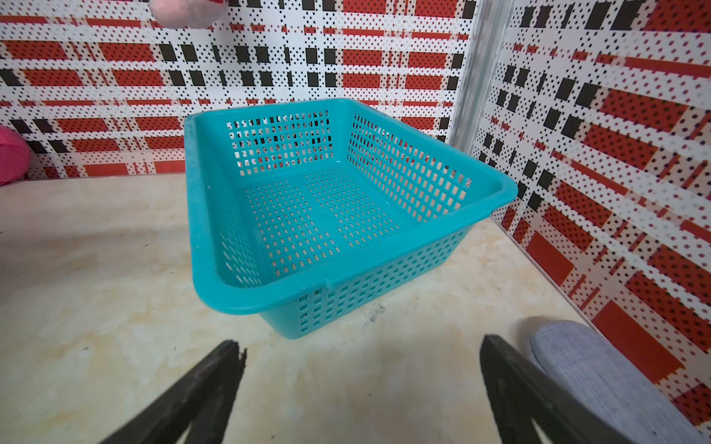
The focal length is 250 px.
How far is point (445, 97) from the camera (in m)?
0.480
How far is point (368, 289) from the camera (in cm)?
21.9
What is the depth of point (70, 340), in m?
0.214
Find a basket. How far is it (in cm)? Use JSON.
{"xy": [334, 202], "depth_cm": 38.5}
